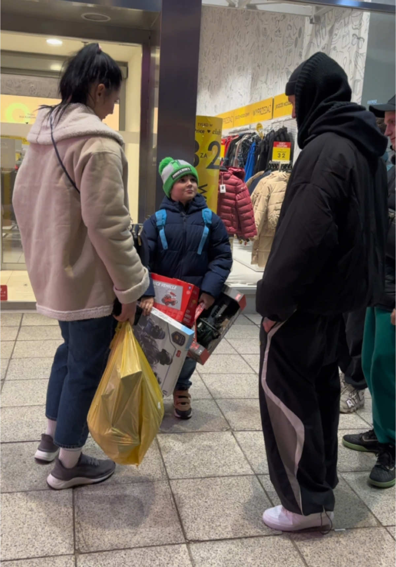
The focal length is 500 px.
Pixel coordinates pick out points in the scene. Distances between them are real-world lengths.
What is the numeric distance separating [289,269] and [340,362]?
101 cm

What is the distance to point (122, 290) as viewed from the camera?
77.1 inches

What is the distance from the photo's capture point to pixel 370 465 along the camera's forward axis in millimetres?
2547

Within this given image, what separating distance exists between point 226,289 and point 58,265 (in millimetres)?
1111

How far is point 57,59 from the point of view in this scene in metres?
5.04

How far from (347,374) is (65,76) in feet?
7.77

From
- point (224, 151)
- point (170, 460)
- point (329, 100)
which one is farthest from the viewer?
point (224, 151)

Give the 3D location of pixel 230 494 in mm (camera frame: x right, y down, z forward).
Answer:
(146, 942, 2223)

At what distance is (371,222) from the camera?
1.75 m

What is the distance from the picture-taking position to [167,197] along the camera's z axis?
2.87 metres

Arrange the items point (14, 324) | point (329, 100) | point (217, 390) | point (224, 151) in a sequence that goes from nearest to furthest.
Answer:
1. point (329, 100)
2. point (217, 390)
3. point (14, 324)
4. point (224, 151)

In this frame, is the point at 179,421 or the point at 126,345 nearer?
the point at 126,345

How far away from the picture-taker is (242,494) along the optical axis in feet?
7.31

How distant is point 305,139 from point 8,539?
1864 millimetres

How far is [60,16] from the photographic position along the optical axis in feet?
14.9

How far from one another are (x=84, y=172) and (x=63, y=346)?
848 mm

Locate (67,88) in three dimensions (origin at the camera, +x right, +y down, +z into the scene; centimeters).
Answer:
(-51, -76, 194)

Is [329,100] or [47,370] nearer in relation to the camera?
[329,100]

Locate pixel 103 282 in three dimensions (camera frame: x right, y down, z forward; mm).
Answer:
(-376, -3, 1985)

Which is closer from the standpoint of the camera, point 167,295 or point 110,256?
point 110,256

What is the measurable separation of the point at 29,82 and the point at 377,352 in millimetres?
4213

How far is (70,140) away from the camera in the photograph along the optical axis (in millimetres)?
1834

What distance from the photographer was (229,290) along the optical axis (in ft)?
9.10
